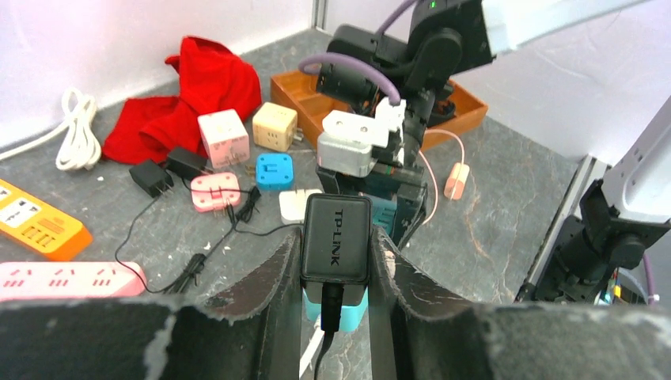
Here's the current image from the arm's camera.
Am I right that the black adapter located at (152, 178) is wider than 3 cm? Answer: yes
Now find how far the white plug located at (294, 197) is from the black adapter located at (152, 178). Reply in plain English. Answer: From the black adapter located at (152, 178) to the white plug located at (294, 197) it is 19.9 cm.
